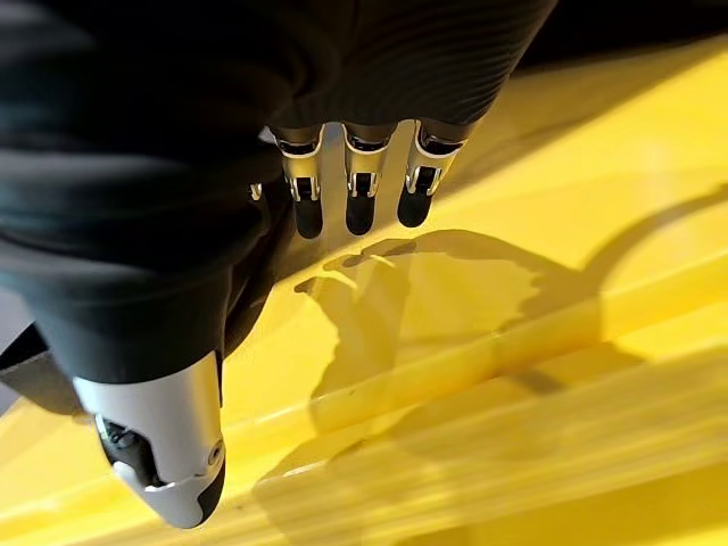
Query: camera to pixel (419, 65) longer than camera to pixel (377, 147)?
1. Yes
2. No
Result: 2
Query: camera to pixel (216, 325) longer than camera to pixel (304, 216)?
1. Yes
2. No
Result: 2
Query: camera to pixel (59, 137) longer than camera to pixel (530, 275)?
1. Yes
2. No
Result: 2
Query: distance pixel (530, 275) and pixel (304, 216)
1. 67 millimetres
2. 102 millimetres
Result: 2
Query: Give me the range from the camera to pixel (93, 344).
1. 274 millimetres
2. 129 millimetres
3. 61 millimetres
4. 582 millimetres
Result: 3
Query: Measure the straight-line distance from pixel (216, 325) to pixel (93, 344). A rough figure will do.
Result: 20 millimetres
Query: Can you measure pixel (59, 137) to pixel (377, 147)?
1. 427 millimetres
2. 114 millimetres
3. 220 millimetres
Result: 2
